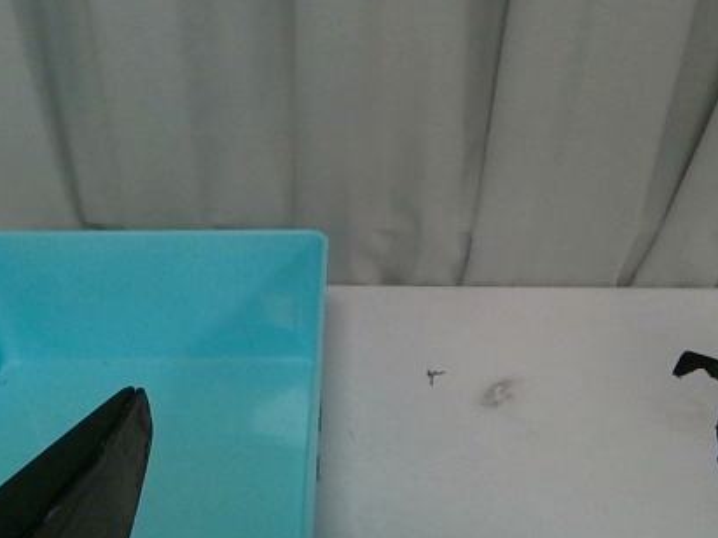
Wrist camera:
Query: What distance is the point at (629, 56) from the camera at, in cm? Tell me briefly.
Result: Its depth is about 44.9 cm.
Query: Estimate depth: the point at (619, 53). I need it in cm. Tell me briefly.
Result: Roughly 44.7 cm from the viewpoint.
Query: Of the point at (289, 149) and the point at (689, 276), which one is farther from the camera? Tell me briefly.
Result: The point at (689, 276) is the farther one.
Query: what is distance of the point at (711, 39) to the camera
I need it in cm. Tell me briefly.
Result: 46.1 cm.
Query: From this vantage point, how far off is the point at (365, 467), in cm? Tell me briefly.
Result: Somewhere near 42.5 cm.
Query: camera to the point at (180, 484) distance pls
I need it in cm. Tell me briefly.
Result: Roughly 40.9 cm from the viewpoint.
